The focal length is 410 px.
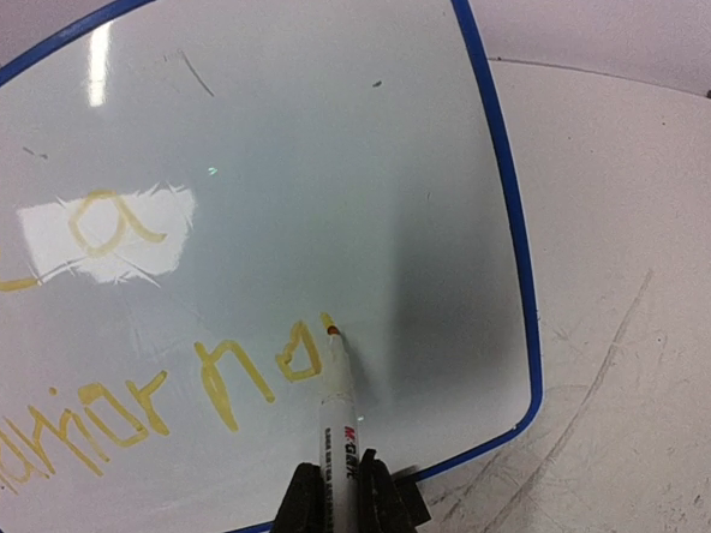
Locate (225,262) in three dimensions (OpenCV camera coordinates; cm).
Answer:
(-3.8, -0.1, 11.7)

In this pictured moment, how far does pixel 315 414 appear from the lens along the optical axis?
0.142m

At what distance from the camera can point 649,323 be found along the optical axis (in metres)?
0.210

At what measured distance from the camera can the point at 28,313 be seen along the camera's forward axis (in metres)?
0.108

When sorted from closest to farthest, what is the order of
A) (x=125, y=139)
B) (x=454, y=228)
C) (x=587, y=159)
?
(x=125, y=139) → (x=454, y=228) → (x=587, y=159)

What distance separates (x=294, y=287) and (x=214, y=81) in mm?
64

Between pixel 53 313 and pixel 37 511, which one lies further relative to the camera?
pixel 37 511

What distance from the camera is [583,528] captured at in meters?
0.157

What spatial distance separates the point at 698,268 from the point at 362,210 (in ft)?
0.864

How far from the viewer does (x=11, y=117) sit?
8.7cm

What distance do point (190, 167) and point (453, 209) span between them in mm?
78

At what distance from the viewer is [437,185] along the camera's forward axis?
12.1 cm

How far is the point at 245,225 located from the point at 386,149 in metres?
0.045

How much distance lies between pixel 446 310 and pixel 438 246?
0.072ft

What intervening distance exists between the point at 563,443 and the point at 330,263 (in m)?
0.160

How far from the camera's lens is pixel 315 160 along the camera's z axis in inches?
4.42

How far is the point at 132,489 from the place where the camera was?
14.1 centimetres

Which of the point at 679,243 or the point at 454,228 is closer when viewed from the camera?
the point at 454,228

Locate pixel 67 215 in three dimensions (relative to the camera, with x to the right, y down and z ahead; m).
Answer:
(-0.085, -0.016, 0.102)

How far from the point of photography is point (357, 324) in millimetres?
131

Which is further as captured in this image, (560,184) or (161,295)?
(560,184)

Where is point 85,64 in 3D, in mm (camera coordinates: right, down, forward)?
(-75, -57, 89)

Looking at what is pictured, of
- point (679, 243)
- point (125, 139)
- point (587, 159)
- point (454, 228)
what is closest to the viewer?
point (125, 139)
